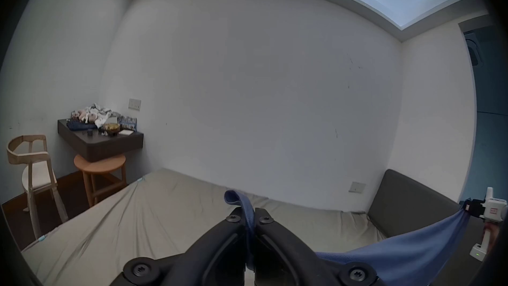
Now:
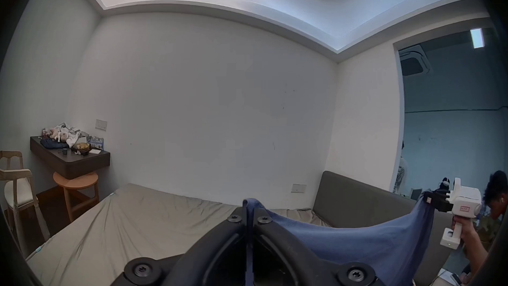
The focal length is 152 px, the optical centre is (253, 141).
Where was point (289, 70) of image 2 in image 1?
[353, 45]
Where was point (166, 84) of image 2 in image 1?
[208, 56]
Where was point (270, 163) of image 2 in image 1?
[330, 154]
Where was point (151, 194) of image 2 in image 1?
[186, 182]
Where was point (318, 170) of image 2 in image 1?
[380, 168]
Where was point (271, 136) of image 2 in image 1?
[334, 121]
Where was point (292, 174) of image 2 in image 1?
[353, 170]
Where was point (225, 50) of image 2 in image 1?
[276, 17]
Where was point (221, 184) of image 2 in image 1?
[269, 176]
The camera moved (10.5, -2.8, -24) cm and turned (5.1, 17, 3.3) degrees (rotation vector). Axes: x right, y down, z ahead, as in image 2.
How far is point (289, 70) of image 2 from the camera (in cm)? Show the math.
Match in image 1: (353, 45)
Lens distortion: too large to triangulate
Depth by eye ≈ 146.2 cm
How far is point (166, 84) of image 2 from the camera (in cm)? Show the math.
Match in image 1: (208, 56)
Lens distortion: too large to triangulate
Depth by eye ≈ 118.6 cm
